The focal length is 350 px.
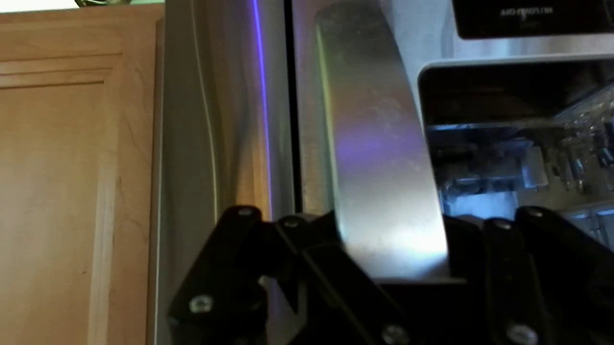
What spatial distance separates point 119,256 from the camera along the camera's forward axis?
0.866 feet

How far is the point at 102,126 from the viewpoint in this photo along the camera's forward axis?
29.9cm

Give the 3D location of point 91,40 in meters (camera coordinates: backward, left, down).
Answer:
(-0.312, 0.192, -0.118)

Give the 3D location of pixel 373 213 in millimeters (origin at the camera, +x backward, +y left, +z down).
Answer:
(-129, -24, 15)

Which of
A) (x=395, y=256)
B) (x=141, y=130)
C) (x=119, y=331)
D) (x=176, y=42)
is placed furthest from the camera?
(x=141, y=130)

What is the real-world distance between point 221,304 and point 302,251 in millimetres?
26

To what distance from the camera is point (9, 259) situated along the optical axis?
0.904 feet

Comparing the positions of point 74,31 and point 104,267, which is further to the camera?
point 74,31

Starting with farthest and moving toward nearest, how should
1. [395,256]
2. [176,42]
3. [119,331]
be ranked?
[119,331] → [176,42] → [395,256]

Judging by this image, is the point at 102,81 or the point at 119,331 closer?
the point at 119,331

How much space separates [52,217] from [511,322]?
1.062 ft

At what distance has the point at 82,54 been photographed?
31.0 cm

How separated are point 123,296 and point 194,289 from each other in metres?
0.208

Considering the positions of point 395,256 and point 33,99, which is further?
point 33,99

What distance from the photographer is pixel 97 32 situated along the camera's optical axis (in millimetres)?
313

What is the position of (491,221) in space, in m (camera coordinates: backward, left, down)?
(-0.125, -0.065, 0.017)

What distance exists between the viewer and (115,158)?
28.4 cm

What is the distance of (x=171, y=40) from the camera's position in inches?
8.58

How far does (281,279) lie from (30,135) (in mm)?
299

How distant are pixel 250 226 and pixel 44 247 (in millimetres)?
247

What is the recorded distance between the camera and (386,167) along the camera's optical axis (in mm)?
136

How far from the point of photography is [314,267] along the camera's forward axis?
0.092 meters

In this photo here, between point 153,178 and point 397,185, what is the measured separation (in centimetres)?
21.0
